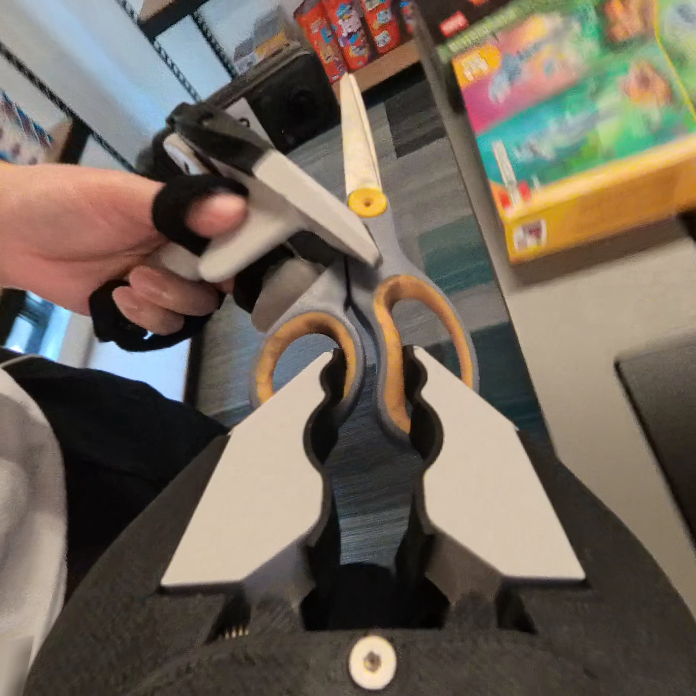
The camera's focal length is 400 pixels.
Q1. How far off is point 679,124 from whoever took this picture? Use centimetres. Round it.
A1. 32 centimetres.

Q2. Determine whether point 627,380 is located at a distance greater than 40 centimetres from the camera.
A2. No.

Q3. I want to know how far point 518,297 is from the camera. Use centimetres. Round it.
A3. 38 centimetres.

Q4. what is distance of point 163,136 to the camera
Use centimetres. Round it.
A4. 23 centimetres.

